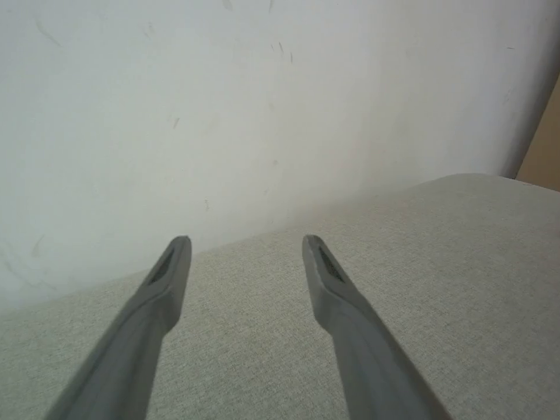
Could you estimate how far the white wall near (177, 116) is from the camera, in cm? 35.9 cm
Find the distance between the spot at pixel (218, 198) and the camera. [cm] 44.0 cm
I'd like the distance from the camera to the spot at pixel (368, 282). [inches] 10.5 in
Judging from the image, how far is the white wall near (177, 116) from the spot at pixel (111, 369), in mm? 355 mm
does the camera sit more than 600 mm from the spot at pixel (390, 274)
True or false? false
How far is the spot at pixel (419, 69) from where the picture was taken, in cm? 56.4 cm
